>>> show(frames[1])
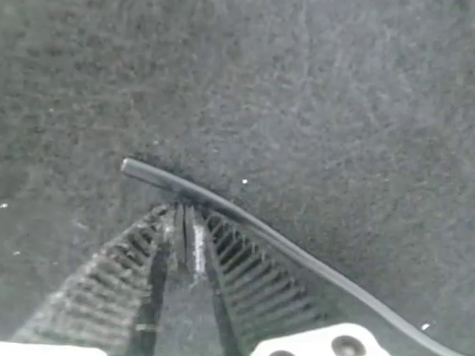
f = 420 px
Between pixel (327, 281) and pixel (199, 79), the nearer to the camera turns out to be pixel (199, 79).
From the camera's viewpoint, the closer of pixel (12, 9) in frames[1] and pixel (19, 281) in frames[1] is pixel (12, 9) in frames[1].
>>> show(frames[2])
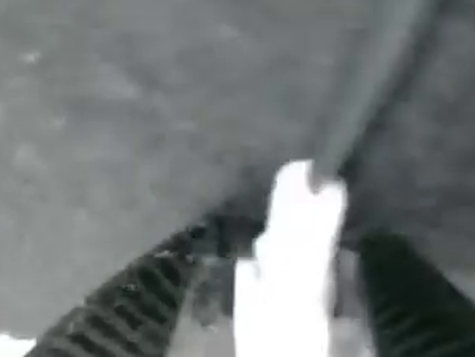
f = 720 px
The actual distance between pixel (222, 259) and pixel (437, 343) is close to 4cm.
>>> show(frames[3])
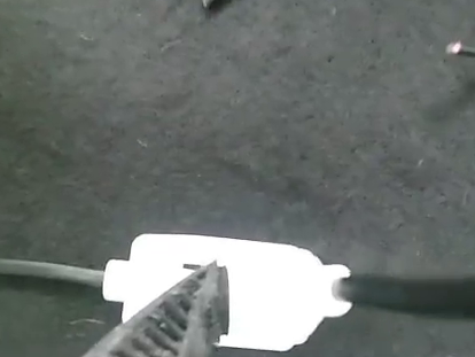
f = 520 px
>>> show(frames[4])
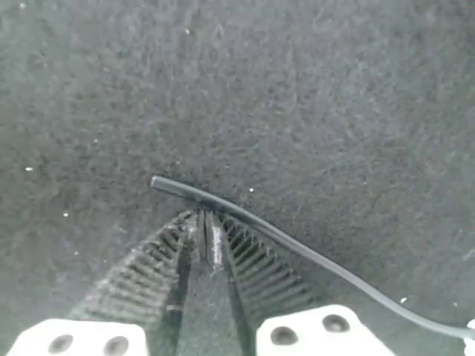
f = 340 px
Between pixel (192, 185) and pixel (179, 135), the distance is 2cm.
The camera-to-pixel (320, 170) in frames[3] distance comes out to 17cm.
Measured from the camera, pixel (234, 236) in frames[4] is 11cm away.
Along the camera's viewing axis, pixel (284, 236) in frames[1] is 12cm out.
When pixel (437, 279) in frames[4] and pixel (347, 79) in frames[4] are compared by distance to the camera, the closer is pixel (347, 79) in frames[4].
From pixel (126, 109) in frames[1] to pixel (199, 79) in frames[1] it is 2cm.
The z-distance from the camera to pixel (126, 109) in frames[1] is 10cm.
